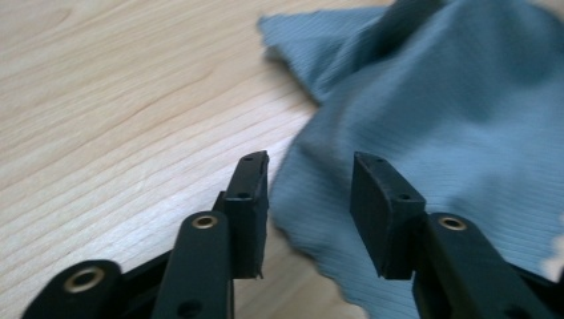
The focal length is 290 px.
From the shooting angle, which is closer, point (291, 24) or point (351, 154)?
point (351, 154)

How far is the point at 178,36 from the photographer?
0.567 feet

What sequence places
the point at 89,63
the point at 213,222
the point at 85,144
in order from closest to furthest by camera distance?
the point at 213,222 < the point at 85,144 < the point at 89,63

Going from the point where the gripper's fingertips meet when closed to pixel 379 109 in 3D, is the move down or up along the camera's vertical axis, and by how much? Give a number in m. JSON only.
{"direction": "up", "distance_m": 0.028}

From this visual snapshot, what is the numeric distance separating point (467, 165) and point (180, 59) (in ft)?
0.500

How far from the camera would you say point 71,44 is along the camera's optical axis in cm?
16.6

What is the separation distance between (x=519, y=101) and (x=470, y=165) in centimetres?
7.5

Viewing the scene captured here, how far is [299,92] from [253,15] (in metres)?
0.069

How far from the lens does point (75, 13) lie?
178 mm

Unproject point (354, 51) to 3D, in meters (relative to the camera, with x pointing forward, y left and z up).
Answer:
(0.153, -0.038, 0.058)

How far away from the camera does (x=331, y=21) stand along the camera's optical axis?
0.180 metres

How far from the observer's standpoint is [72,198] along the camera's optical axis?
4.87 inches

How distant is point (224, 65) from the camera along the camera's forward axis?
16.3cm

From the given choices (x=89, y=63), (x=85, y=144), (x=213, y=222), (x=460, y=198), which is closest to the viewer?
(x=213, y=222)

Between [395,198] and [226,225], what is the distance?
0.041m

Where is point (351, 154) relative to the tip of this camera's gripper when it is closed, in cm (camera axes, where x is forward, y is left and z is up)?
(-1.2, -1.5, 0.9)

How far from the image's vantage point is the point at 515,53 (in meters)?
0.149

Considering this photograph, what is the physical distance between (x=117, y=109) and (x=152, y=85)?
0.022 meters

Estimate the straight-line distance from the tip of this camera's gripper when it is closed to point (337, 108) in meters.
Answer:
0.035

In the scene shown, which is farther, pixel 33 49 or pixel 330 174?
pixel 33 49

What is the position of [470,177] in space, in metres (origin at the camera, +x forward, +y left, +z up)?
(0.106, -0.069, -0.006)

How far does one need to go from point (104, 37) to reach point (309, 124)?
0.438 ft

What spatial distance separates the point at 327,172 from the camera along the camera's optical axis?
4.01 inches

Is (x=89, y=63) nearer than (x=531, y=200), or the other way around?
(x=531, y=200)

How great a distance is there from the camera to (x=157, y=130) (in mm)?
141

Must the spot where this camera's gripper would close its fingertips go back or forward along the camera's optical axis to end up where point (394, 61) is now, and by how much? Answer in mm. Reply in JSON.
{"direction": "forward", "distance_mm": 21}

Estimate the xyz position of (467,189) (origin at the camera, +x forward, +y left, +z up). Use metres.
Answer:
(0.102, -0.066, -0.011)
